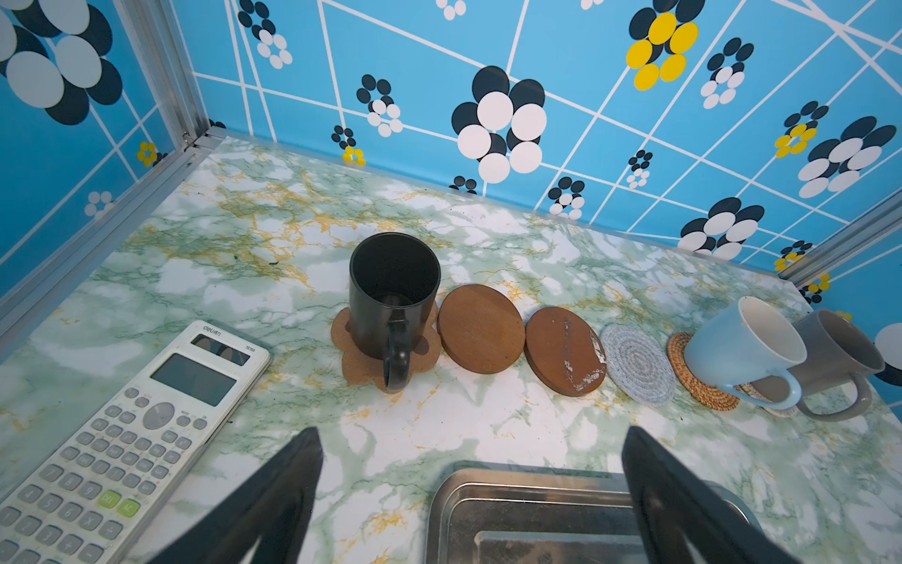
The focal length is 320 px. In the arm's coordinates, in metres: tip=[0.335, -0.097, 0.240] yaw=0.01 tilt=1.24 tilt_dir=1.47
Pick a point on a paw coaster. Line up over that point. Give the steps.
Paw coaster: at (349, 342)
Where the gripper would land: (386, 530)
Offset right in the image: about -0.064 m
Offset up in the image: about 0.143 m
Image right, in the arm's axes = (cos(yaw), sin(yaw)) = (cos(0.01), sin(0.01)) = (1.000, 0.010)
Image up, in the arm's axes = (-sin(yaw), cos(yaw)) = (-0.010, 1.000)
Move = offset right * image right + offset up * image up = -0.064 * (1.000, 0.010) + 0.143 * (-0.010, 1.000) = (-0.065, 0.142) m
New position = tip + move = (0.335, -0.097) + (-0.065, 0.142) = (0.270, 0.045) m
Length of the move = sqrt((-0.065)^2 + 0.142^2) = 0.156 m
Lined up before moving (within 0.02 m)? 0.156 >= 0.02, so no
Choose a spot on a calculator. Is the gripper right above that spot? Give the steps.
Calculator: at (122, 440)
Where the gripper would land: (386, 530)
Offset right in the image: about -0.199 m
Offset up in the image: about 0.045 m
Image right, in the arm's axes = (cos(yaw), sin(yaw)) = (cos(0.01), sin(0.01)) = (1.000, 0.010)
Image up, in the arm's axes = (-sin(yaw), cos(yaw)) = (-0.010, 1.000)
Move = offset right * image right + offset up * image up = -0.199 * (1.000, 0.010) + 0.045 * (-0.010, 1.000) = (-0.199, 0.043) m
New position = tip + move = (0.335, -0.097) + (-0.199, 0.043) = (0.136, -0.054) m
Length of the move = sqrt((-0.199)^2 + 0.043^2) = 0.204 m
Lined up (within 0.02 m)? 0.204 >= 0.02, so no
